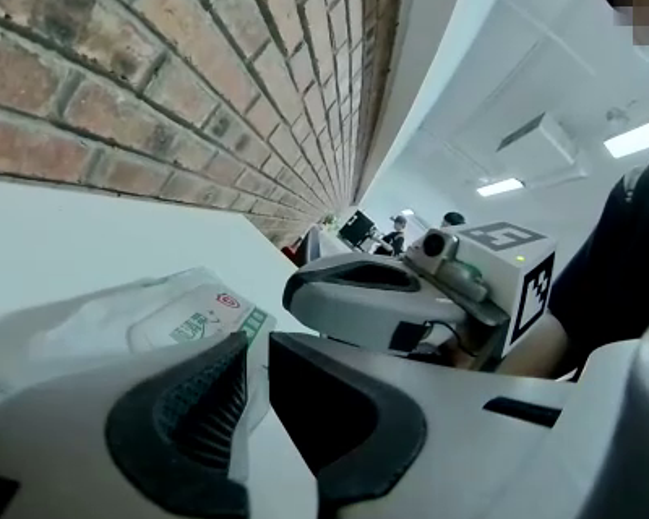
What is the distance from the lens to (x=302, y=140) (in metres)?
0.610

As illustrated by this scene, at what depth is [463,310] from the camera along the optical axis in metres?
0.150

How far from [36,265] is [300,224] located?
1519 millimetres

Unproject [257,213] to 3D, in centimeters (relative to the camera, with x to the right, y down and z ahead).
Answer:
(-20.5, -14.2, 73.3)

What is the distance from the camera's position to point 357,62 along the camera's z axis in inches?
20.80

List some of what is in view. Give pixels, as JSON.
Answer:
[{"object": "pack", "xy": [167, 317]}]

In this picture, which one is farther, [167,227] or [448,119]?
[448,119]

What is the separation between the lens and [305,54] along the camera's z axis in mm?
337

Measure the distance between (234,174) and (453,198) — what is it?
4.947 meters

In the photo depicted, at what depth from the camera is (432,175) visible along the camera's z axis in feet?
14.677

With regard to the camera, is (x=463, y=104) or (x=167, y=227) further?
(x=463, y=104)

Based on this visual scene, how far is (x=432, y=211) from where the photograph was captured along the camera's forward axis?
486.1 cm

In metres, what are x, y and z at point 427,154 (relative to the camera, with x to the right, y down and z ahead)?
(1.908, -1.779, 4.184)

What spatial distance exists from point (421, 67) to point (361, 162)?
1340 mm

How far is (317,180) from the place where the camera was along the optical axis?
1.091 meters

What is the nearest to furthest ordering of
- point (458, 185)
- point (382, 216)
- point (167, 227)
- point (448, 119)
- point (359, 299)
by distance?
point (359, 299), point (167, 227), point (448, 119), point (458, 185), point (382, 216)

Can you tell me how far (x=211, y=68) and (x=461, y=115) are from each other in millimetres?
3660

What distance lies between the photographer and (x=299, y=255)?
105.2 centimetres
